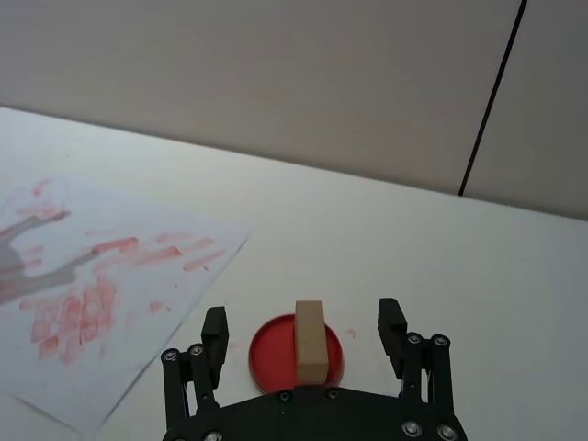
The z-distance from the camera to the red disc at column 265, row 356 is 27.9 cm.
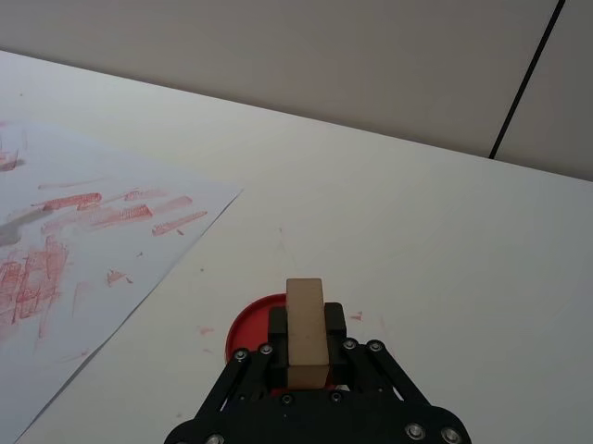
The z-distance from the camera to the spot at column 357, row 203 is 31.5 cm.
